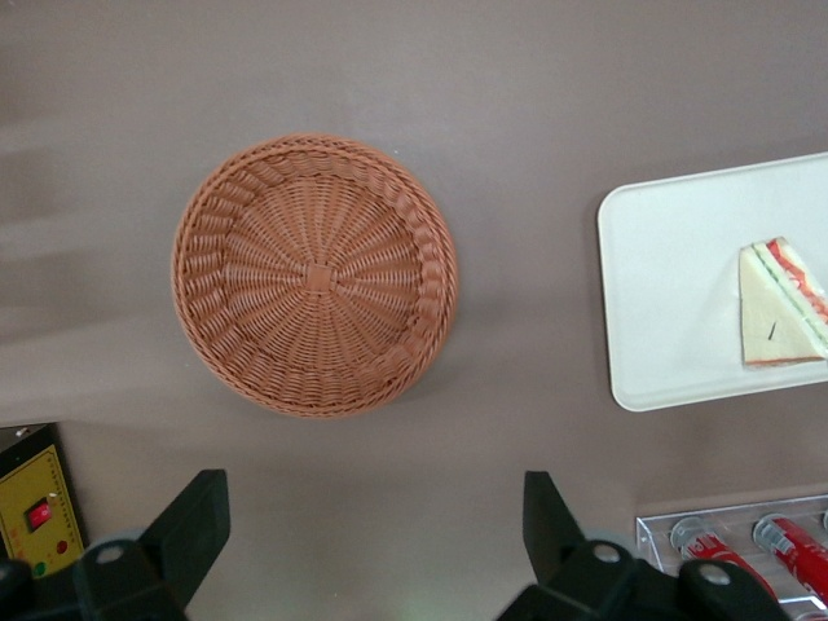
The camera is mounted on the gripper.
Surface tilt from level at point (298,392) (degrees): 48
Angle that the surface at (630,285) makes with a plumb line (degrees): 90
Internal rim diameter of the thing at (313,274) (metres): 0.28
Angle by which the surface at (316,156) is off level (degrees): 61
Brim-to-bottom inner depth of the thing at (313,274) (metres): 0.05
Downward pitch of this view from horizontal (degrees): 79
